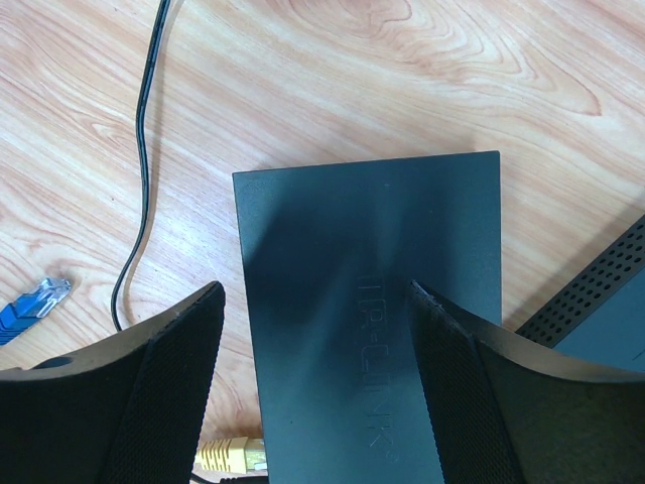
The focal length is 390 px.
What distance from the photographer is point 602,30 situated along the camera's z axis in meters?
0.154

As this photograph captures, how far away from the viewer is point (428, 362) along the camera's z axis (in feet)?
0.407

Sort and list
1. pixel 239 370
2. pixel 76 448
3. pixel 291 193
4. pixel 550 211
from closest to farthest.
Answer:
1. pixel 76 448
2. pixel 291 193
3. pixel 550 211
4. pixel 239 370

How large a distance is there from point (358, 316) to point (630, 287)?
0.340 ft

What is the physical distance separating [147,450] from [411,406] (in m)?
0.109

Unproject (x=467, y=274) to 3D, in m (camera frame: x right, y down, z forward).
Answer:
(0.057, 0.013, 0.149)

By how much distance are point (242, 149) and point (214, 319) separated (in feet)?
0.246

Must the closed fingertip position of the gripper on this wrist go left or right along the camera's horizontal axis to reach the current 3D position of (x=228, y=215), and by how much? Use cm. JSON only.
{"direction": "left", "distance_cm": 3.9}

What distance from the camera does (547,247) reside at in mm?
170

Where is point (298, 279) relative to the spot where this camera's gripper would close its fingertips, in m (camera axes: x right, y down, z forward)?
(-0.006, -0.005, 0.004)

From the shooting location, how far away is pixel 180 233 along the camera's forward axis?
6.99 inches

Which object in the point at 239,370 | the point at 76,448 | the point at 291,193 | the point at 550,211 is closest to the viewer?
the point at 76,448

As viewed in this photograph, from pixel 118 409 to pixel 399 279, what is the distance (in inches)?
4.15

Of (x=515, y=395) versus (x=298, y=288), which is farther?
(x=298, y=288)

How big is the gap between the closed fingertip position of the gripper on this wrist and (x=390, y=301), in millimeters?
30

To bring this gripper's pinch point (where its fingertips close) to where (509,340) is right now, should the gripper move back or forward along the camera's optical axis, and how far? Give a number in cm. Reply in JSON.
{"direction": "back", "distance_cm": 5.9}

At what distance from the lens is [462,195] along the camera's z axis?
144 mm

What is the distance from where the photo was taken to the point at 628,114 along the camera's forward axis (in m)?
0.159

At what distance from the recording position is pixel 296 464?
0.166 meters

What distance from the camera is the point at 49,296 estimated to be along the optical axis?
0.589ft

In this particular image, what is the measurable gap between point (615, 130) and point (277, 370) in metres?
0.172

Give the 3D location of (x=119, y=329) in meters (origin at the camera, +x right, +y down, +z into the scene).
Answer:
(-0.095, 0.043, 0.186)

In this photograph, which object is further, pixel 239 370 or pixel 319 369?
pixel 239 370

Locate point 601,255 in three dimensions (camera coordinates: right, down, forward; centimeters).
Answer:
(12.3, 0.7, 16.7)

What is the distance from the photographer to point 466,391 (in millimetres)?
93

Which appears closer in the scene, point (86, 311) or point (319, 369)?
point (319, 369)

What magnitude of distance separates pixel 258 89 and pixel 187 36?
0.037 metres
